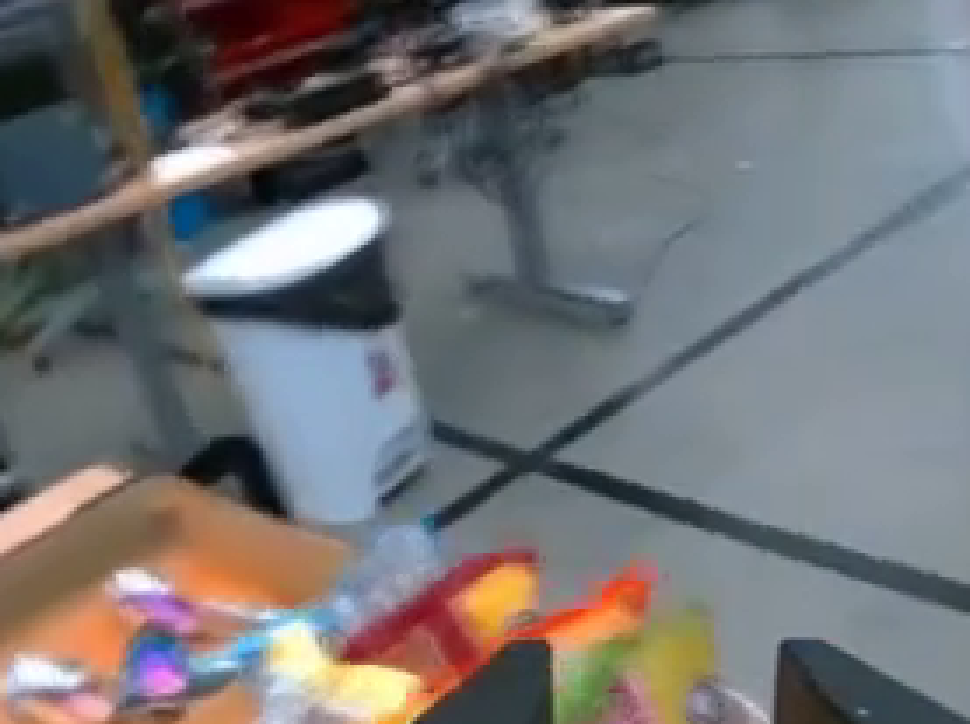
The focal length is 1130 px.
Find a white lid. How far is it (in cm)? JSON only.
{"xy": [323, 232], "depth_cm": 239.9}
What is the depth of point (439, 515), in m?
2.483
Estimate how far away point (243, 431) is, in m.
2.996
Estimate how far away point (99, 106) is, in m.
2.288
